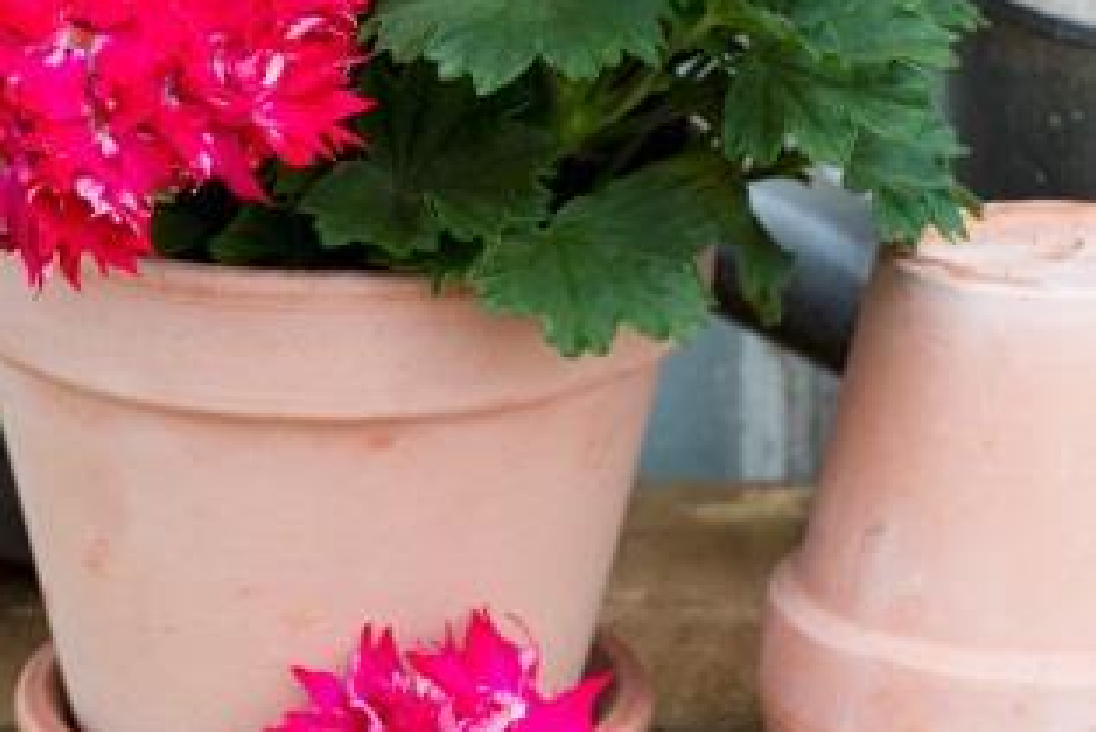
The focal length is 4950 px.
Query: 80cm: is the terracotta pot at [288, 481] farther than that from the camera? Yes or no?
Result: yes
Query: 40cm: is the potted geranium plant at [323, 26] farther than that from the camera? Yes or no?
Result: yes
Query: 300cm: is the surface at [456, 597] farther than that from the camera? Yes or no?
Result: no
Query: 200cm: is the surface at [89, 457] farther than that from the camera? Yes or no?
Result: no
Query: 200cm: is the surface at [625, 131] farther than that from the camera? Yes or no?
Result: no
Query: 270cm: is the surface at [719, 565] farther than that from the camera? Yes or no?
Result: no
